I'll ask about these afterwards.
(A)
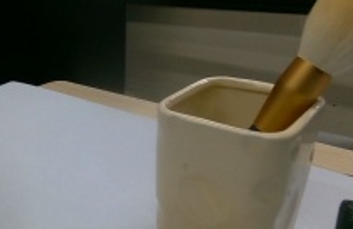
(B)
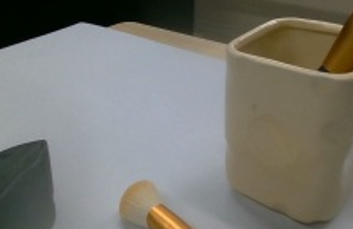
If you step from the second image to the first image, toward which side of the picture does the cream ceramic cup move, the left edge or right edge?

left edge

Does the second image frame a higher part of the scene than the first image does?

no

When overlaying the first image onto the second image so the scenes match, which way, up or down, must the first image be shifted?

up

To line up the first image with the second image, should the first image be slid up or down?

up

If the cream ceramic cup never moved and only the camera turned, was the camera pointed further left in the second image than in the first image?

yes

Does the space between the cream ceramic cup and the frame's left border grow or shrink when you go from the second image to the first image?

shrink

